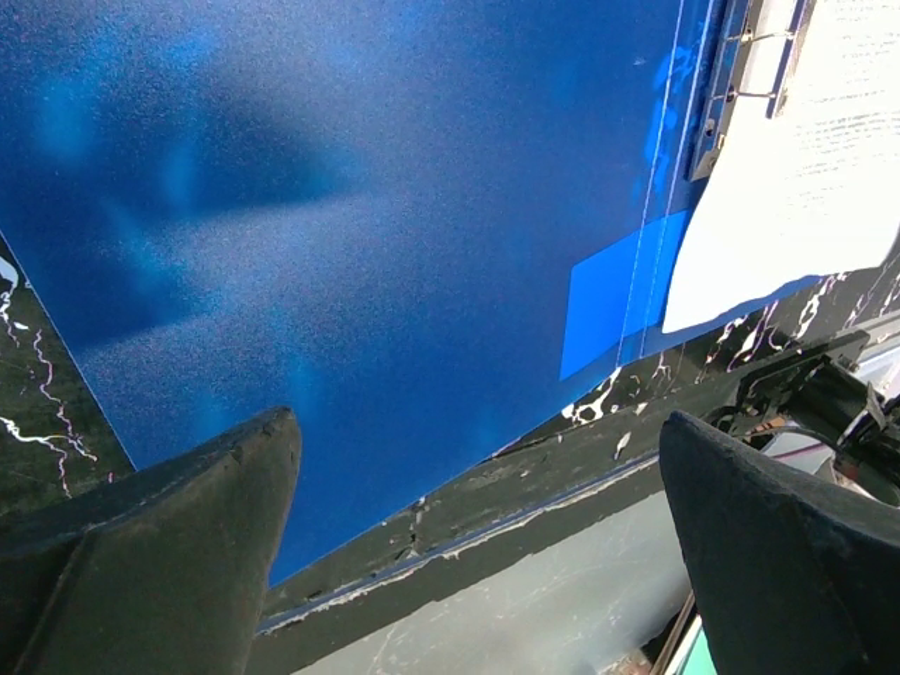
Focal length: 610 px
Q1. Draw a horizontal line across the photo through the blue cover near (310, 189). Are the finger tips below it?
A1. Yes.

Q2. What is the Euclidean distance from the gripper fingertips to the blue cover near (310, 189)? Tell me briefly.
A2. 9.6 cm in a straight line.

